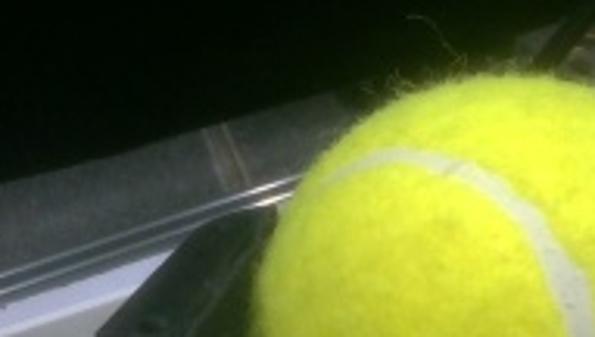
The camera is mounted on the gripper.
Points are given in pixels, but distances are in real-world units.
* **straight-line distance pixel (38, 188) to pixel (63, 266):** 23 centimeters.
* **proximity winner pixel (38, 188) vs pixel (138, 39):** Pixel (138, 39).
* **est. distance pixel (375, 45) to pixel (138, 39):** 42 centimeters.
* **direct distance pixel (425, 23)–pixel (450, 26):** 6 centimeters.
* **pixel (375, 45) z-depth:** 131 centimeters.
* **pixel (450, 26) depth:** 133 centimeters.
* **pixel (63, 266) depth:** 126 centimeters.
